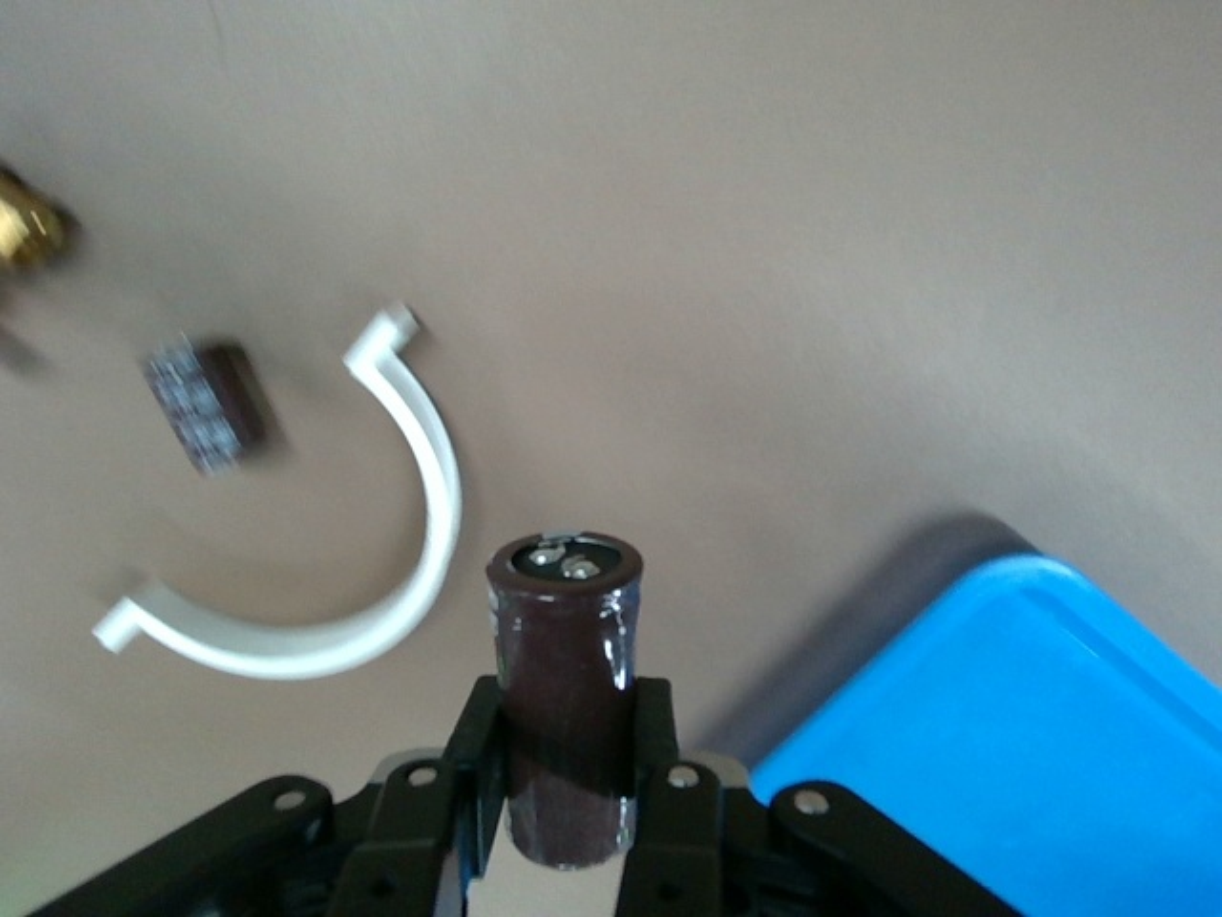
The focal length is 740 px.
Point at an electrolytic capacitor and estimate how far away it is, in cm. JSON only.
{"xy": [566, 698], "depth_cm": 13.4}
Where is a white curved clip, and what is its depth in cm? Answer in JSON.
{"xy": [438, 516], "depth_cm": 29.8}
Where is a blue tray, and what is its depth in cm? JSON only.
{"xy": [1032, 746], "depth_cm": 37.3}
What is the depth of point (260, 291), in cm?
28.9
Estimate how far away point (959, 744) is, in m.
0.37
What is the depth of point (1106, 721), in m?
0.37
